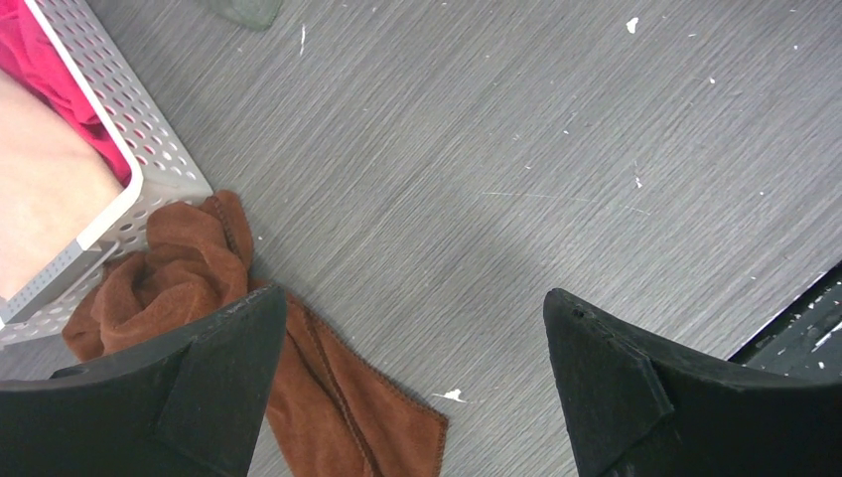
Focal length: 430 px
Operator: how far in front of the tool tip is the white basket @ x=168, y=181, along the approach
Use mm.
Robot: 138 millimeters
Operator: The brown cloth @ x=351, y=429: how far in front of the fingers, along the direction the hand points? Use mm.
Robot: 8 millimeters
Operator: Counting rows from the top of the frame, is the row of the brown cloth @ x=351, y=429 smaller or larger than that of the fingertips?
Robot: larger
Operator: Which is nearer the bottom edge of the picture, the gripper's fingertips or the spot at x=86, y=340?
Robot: the spot at x=86, y=340
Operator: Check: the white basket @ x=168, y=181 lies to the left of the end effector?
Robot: yes
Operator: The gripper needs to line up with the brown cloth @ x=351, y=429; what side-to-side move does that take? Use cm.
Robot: left: 4.5 centimeters
